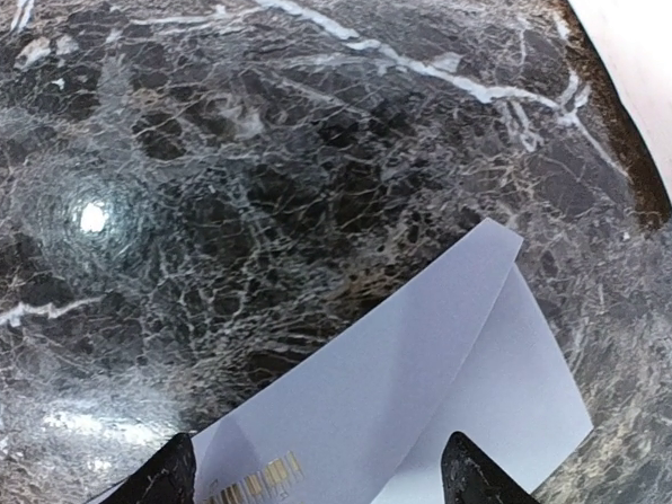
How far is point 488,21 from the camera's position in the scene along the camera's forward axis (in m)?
0.131

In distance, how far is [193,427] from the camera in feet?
0.357

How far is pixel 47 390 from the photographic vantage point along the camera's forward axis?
10.0cm

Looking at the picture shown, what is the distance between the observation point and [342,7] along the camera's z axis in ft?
0.396

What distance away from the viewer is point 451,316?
0.108 m

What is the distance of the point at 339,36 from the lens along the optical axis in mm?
120

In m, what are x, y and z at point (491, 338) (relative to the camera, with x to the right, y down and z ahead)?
(0.055, 0.030, 0.126)

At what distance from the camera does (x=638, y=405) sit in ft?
0.468

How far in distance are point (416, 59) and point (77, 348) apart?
0.152 meters

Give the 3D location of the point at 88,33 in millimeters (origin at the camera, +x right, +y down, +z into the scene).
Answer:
(-89, -80, 105)

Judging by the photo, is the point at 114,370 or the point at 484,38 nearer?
the point at 114,370

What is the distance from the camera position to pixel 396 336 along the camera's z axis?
10.9cm

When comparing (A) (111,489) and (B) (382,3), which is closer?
(A) (111,489)

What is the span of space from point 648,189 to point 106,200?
22.9 cm

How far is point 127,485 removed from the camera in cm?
6.2

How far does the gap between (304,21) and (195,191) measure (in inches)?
2.75

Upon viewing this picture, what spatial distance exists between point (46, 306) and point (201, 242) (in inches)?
2.31

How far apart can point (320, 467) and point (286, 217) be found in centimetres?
7.2

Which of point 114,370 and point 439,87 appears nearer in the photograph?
point 114,370

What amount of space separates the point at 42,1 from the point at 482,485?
0.214m

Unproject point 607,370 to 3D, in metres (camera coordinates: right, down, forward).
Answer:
(0.121, 0.052, 0.138)
